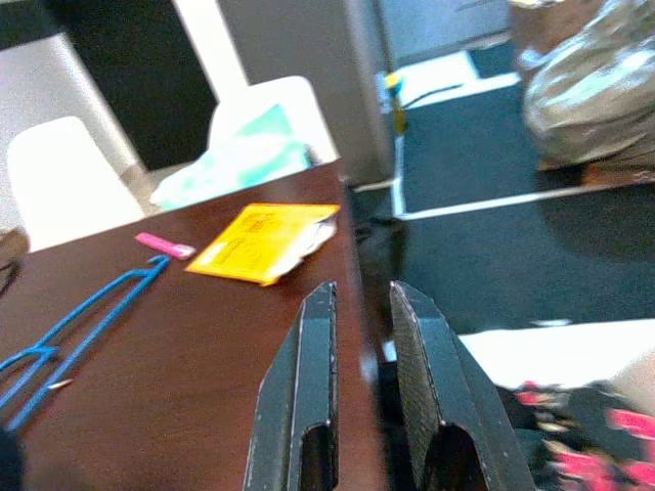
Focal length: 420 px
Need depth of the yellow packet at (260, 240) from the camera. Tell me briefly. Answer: I'd say 46.0 cm.
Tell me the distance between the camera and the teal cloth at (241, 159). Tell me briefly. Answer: The depth is 80.2 cm.
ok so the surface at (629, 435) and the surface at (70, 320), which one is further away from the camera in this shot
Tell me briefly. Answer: My answer is the surface at (70, 320).
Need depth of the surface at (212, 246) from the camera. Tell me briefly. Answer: I'd estimate 48.9 cm.
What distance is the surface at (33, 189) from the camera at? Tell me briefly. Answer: About 124.4 cm.
